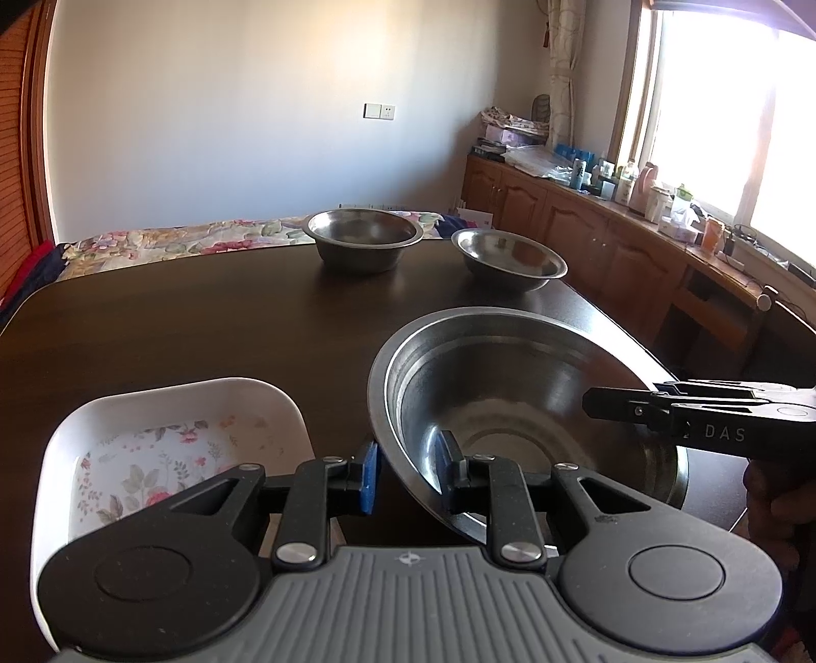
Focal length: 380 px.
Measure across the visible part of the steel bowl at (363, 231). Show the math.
True span ≈ 9.9 cm
Opposite edges: (313, 238), (413, 244)
Apparent span = √((413 − 313)² + (244 − 238)²) = 100 px
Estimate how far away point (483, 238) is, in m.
0.44
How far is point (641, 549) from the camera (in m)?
0.05
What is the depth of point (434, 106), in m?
1.86
